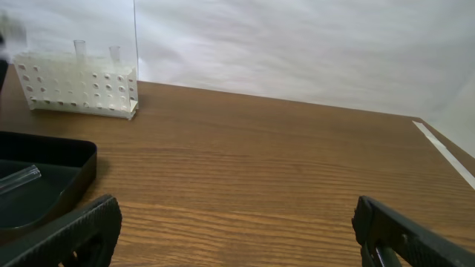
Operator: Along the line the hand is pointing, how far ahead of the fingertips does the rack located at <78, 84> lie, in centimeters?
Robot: About 30.5 centimeters along the axis.
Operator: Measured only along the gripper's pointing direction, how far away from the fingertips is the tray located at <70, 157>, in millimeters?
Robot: Around 167 millimeters forward.
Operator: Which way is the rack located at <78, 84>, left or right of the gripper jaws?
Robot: Hmm, left.
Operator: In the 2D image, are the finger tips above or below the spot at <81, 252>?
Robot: In the 2D image, the finger tips are above the spot at <81, 252>.
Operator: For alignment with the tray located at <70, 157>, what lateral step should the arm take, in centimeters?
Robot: For the tray located at <70, 157>: 23.2 centimeters left.
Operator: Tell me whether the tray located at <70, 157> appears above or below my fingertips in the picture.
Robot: The tray located at <70, 157> appears above the fingertips in the picture.
